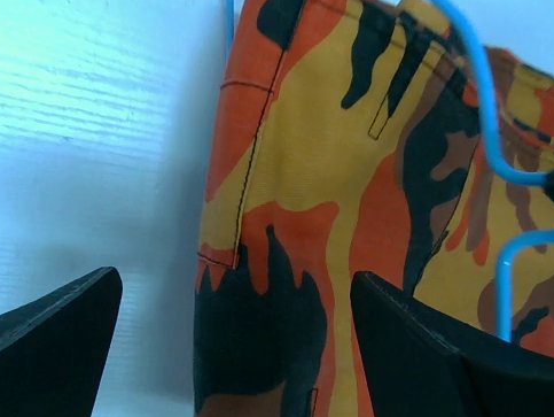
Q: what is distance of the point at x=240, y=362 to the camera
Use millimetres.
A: about 154 millimetres
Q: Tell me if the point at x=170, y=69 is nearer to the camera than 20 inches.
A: yes
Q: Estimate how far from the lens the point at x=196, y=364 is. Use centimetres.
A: about 15.6 centimetres
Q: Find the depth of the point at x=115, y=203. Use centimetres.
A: about 20.3 centimetres
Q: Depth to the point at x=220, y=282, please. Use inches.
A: about 6.2 inches
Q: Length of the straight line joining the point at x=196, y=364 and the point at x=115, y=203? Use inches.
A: about 3.4 inches
